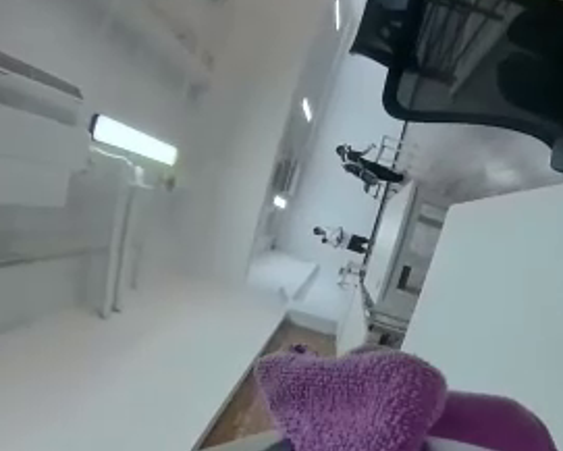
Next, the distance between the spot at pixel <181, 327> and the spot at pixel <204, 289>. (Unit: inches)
46.8 in

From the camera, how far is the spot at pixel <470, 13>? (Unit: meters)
0.696 m

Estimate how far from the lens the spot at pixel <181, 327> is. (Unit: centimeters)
278.0 cm

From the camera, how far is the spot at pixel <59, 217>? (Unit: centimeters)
241.1 cm

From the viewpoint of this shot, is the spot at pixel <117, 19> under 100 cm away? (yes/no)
No

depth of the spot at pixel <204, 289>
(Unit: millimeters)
3962 mm

